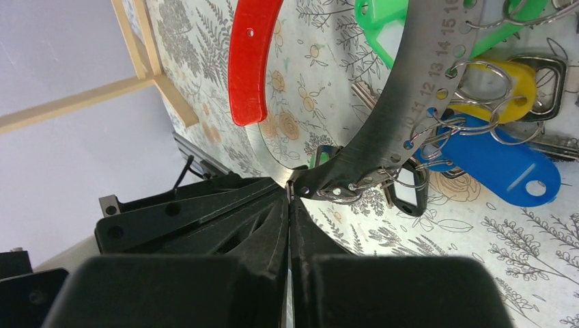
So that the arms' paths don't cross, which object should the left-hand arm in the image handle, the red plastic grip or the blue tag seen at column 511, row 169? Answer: The red plastic grip.
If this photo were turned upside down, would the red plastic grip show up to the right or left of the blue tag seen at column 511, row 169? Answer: Right.
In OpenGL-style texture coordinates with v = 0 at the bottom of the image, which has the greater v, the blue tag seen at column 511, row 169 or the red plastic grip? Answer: The red plastic grip.
